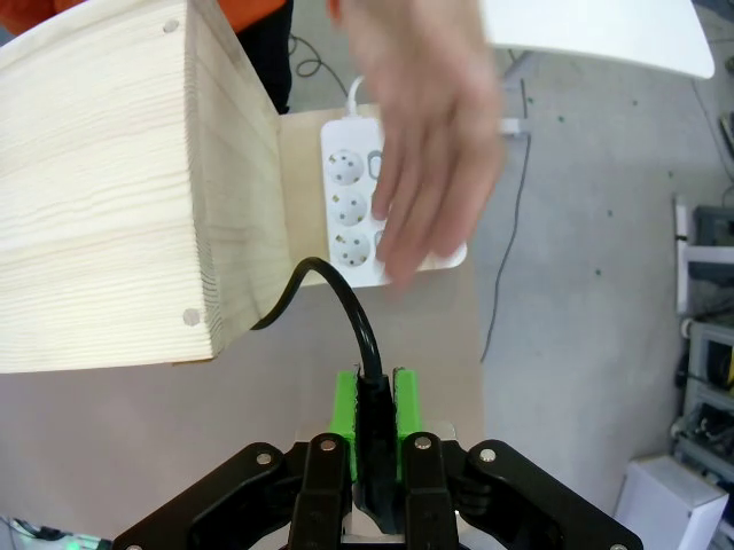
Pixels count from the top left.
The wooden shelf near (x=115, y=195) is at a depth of 16.3cm.
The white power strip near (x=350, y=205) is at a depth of 41.4cm.
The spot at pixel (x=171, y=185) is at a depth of 16.5cm.
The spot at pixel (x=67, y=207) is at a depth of 16.2cm.
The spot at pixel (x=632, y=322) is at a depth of 149.8cm.
